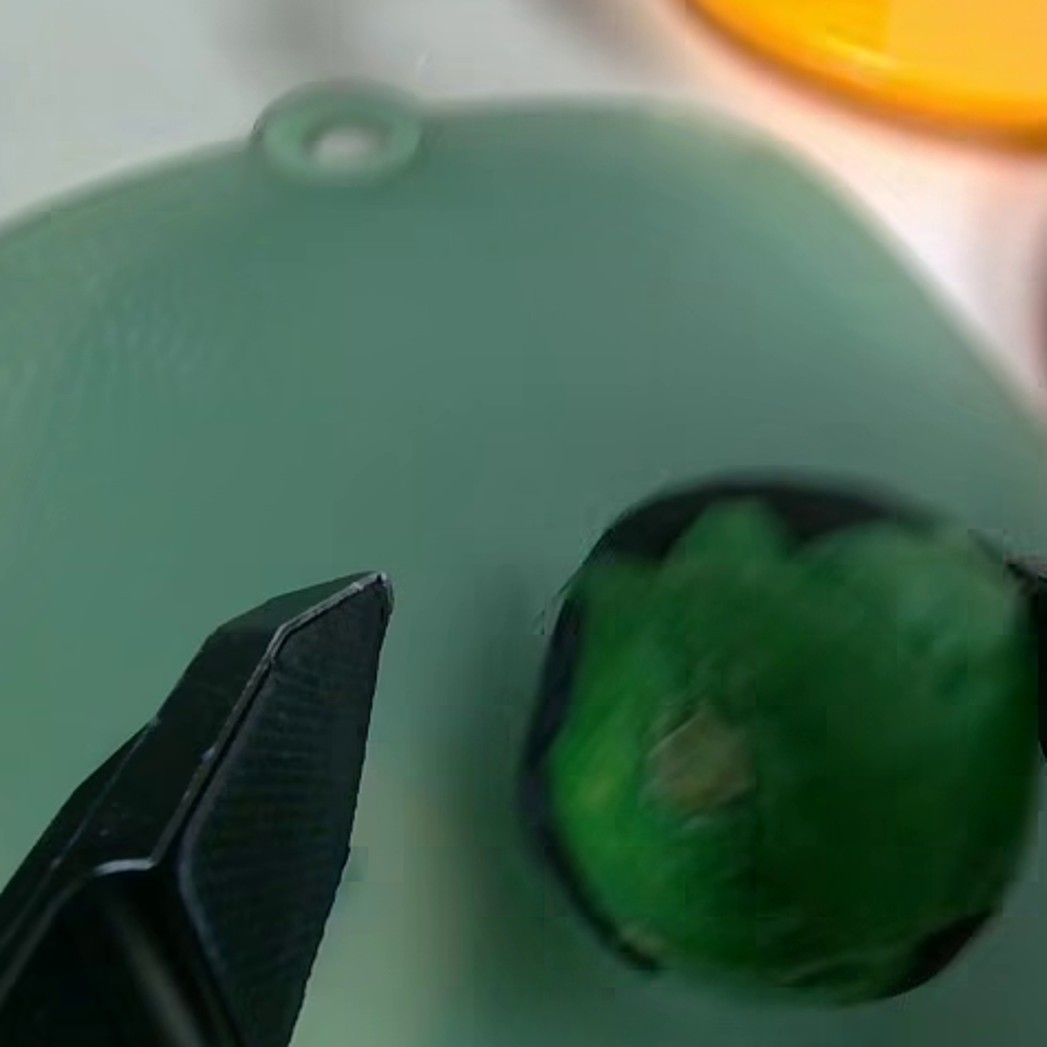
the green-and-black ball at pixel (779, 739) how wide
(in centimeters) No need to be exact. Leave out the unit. 5
